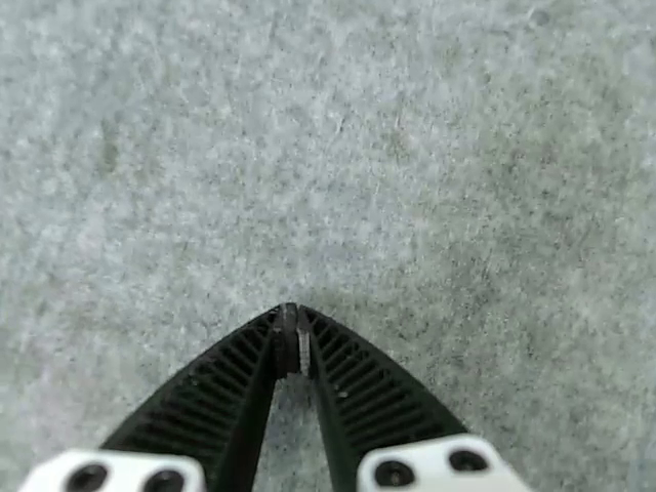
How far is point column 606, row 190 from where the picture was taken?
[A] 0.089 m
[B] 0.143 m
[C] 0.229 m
[B]
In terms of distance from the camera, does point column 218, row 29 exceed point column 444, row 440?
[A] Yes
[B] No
[A]
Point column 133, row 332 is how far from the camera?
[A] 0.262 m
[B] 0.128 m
[B]
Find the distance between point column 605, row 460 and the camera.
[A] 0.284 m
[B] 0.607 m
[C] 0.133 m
[C]
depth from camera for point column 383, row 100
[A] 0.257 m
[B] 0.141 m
[B]
